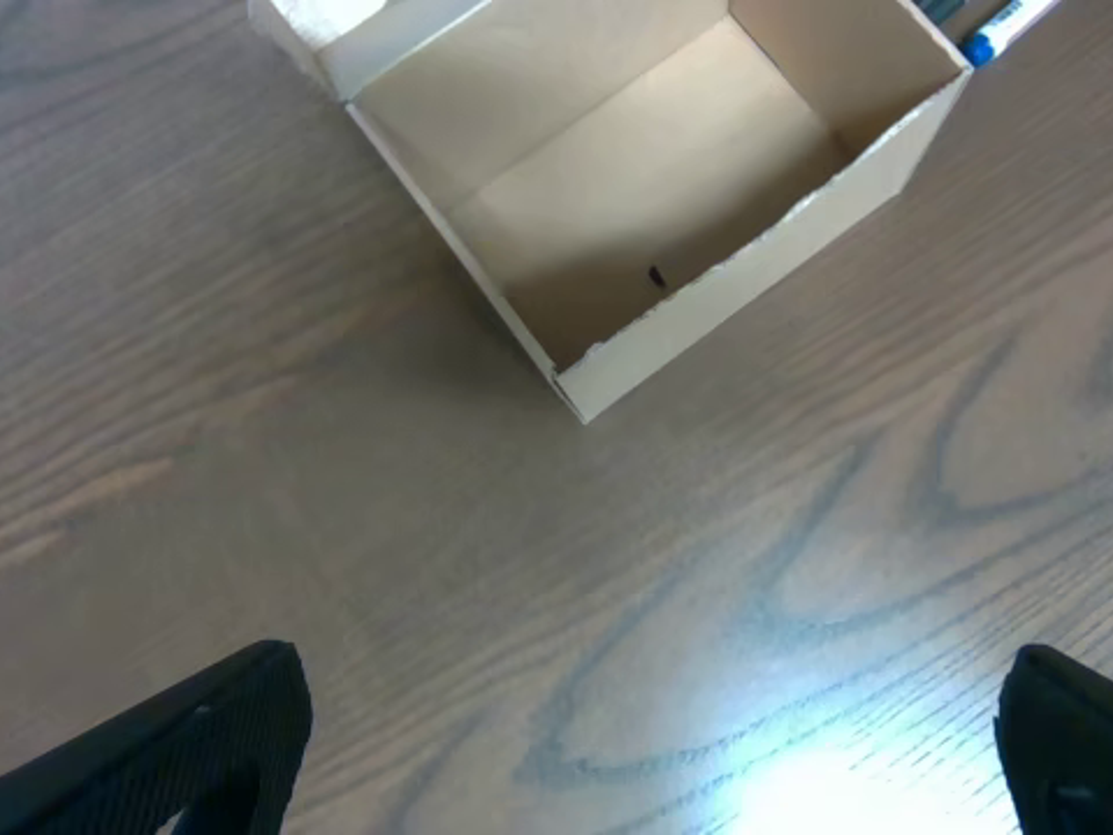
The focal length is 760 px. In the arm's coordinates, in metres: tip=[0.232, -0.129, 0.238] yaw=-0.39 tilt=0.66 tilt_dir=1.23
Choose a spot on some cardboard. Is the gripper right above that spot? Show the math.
Cardboard: pixel (636, 147)
Where the gripper would land: (662, 605)
Error right in the image ≈ -0.014 m
Error up in the image ≈ 0.224 m
Image right, in the arm's axes = (cos(yaw), sin(yaw)) = (cos(-0.39), sin(-0.39)) = (0.925, -0.380)
Image up, in the arm's axes = (-sin(yaw), cos(yaw)) = (0.380, 0.925)
Move = error right · image right + error up · image up = -0.014 · (0.925, -0.380) + 0.224 · (0.380, 0.925) = (0.072, 0.213) m
Target = tip + move = (0.232, -0.129) + (0.072, 0.213) = (0.304, 0.084) m
Length of the move = √(0.072² + 0.213²) = 0.225 m
Lined up (within 0.02 m)? 0.225 ≥ 0.02, so no
